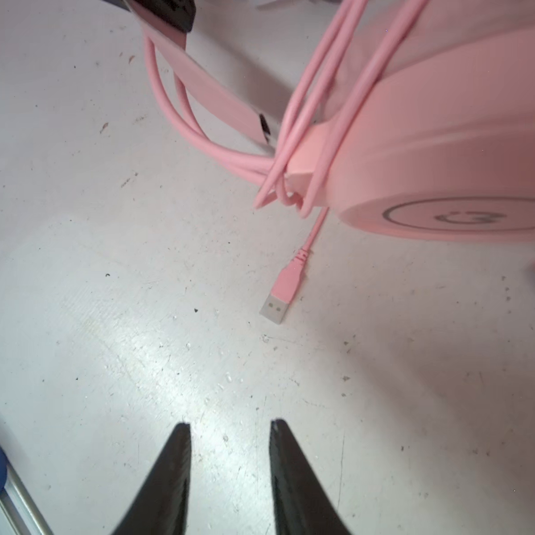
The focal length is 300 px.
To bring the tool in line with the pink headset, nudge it right.
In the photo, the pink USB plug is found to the right of the gripper.
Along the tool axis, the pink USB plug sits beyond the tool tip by 4.7 inches.
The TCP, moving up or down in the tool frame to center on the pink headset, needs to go 3.4 inches up.
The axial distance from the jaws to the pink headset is 0.3 inches.
